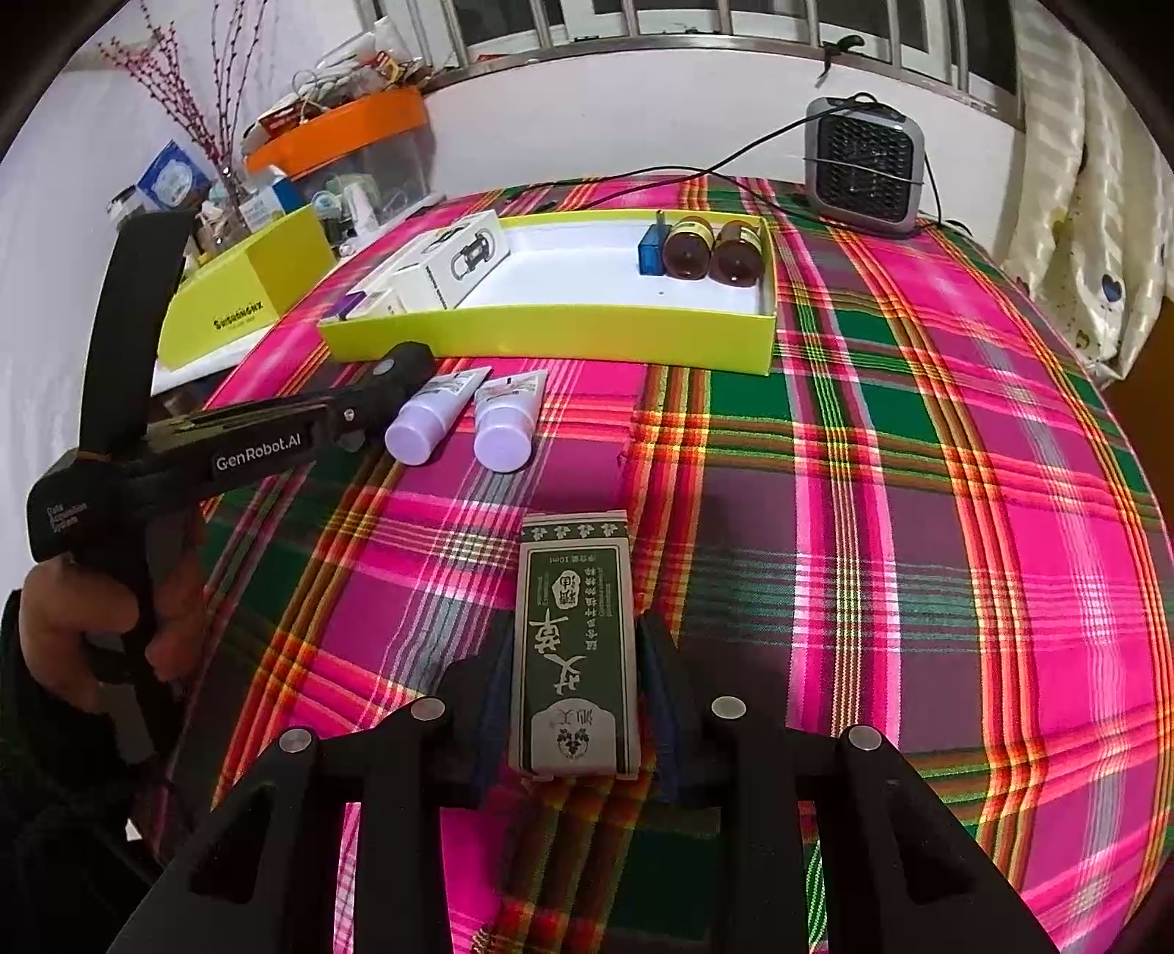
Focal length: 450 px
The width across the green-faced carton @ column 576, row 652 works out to 2.9 cm.
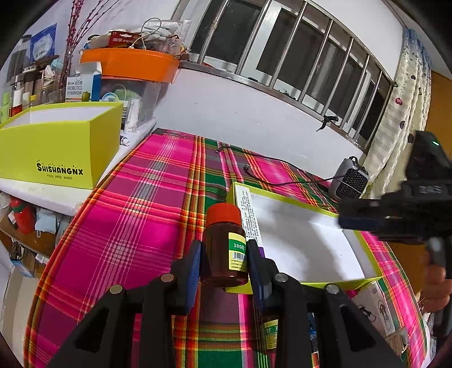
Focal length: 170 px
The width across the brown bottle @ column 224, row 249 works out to 2.8 cm.
